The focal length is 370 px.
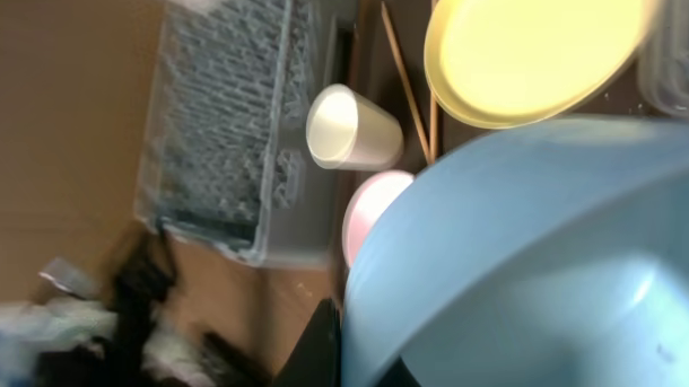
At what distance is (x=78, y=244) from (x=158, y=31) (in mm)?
560

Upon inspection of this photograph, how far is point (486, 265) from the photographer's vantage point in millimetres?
63

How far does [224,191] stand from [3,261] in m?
0.533

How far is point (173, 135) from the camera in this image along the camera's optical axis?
0.798 meters

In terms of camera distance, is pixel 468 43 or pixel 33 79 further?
pixel 33 79

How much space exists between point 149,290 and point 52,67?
0.674 meters

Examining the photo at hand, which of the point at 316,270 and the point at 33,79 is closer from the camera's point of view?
the point at 316,270

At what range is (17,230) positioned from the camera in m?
0.777

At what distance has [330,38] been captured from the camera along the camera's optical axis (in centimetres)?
47.8

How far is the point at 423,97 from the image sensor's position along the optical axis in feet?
1.273

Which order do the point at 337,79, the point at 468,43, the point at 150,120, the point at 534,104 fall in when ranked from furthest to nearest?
the point at 150,120
the point at 337,79
the point at 468,43
the point at 534,104

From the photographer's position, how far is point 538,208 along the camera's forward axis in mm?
65

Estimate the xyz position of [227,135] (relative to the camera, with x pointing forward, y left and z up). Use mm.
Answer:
(697, 223, 110)

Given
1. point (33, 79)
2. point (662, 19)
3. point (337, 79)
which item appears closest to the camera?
point (662, 19)

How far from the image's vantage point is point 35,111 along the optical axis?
779 millimetres

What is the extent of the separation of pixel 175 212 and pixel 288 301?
1.207 ft

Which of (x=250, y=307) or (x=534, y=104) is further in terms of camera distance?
(x=250, y=307)

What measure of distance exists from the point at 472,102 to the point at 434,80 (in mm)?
49

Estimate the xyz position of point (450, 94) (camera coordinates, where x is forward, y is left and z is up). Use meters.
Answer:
(0.360, -0.104, 0.097)

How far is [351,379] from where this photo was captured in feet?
0.206

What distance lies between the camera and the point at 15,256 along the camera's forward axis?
2.558 feet

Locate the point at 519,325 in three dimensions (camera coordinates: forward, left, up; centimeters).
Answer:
(14.2, -6.8, -5.1)

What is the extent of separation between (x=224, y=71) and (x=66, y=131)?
1.383ft
